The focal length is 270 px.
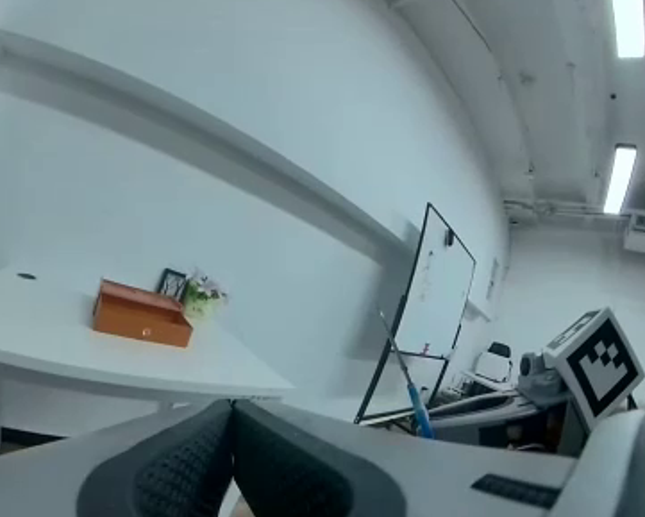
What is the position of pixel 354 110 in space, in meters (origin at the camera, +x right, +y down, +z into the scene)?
(0.251, -0.968, 1.731)

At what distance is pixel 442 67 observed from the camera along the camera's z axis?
2718mm

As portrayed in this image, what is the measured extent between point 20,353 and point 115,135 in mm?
1006

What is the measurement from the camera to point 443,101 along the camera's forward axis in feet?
9.19

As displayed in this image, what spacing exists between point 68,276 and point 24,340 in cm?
65.3

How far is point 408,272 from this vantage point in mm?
2761

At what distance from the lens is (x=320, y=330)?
1917mm

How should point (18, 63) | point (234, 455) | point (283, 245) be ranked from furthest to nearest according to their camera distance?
point (283, 245), point (18, 63), point (234, 455)

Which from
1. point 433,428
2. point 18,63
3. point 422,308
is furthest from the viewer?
point 422,308

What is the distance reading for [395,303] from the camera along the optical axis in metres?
2.65

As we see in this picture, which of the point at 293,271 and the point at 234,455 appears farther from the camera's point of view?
the point at 293,271

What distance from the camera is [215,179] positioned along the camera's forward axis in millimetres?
1249

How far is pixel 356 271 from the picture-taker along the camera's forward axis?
2.14m

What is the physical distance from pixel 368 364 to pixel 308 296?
3.637 ft

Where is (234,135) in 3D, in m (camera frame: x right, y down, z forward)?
(-0.389, -0.602, 1.191)

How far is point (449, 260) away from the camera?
2.53m

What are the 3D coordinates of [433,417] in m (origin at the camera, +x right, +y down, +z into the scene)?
(0.118, 0.153, 0.252)

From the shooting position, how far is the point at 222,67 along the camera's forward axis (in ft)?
3.46

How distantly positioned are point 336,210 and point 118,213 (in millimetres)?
1380

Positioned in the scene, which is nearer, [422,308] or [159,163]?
[159,163]

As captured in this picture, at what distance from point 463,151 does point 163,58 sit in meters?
3.35

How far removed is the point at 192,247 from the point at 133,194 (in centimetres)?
37.8

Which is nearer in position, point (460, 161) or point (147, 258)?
point (147, 258)
